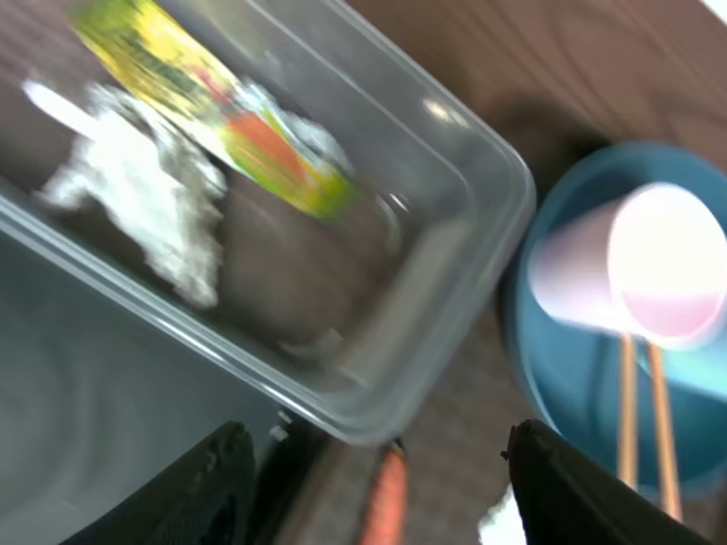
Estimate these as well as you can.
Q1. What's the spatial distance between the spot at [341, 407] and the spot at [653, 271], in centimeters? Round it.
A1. 18 cm

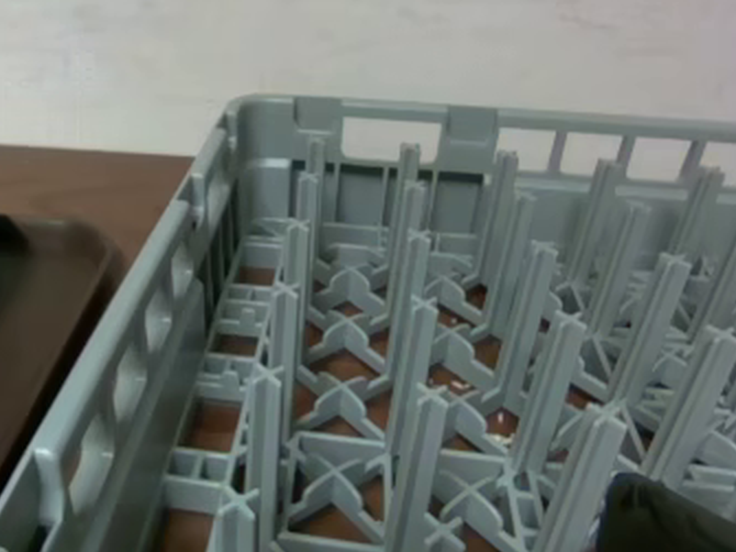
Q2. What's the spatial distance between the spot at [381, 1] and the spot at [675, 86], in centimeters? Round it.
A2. 23 cm

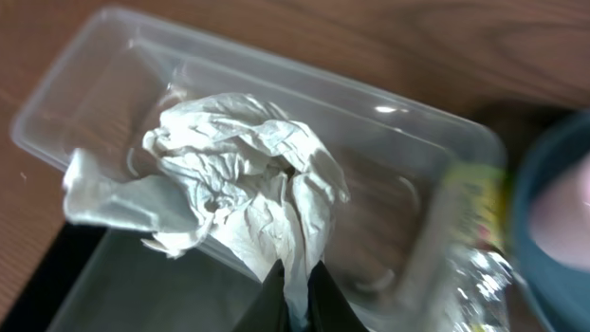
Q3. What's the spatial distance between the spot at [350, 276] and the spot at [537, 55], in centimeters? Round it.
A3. 27 cm

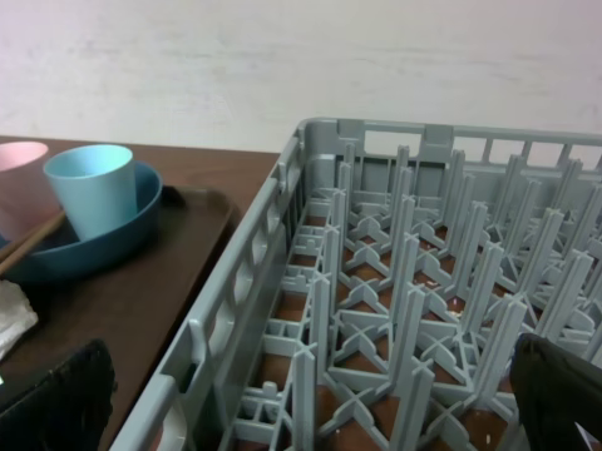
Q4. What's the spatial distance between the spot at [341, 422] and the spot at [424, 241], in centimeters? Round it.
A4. 23 cm

